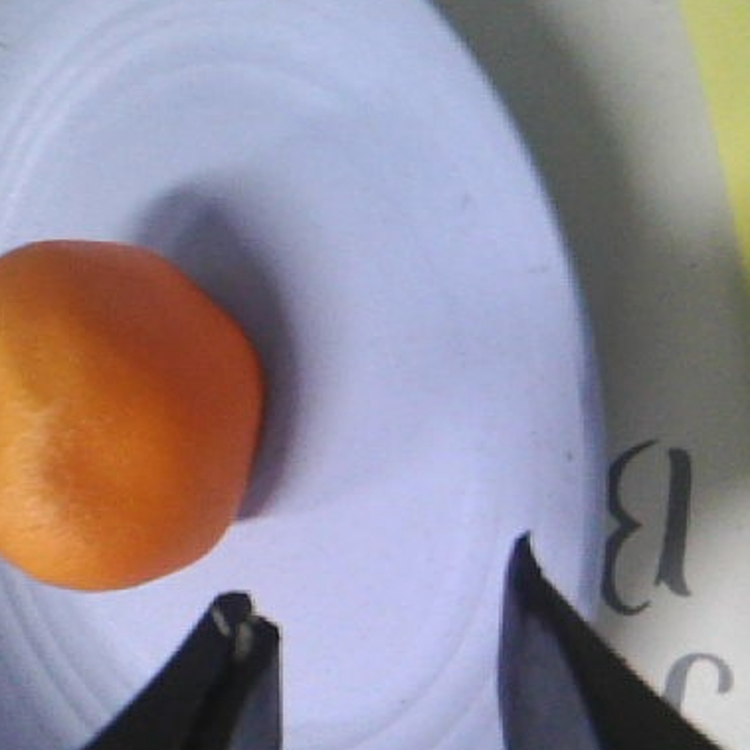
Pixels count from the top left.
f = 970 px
remaining stroke from fingertips to the plate seen at x=258, y=109 (centimeters) ... 12.5
the orange seen at x=95, y=394 side relative to gripper (left/right) ... left
the orange seen at x=95, y=394 vert. offset from the gripper's centerline, wrist cam (centimeters; positive means up) ... 0.9
gripper line-up move for the plate seen at x=258, y=109 (centimeters; positive means left and up) ... [2.7, 5.4]
gripper advance needed to reach the orange seen at x=95, y=394 (centimeters) ... 6.5
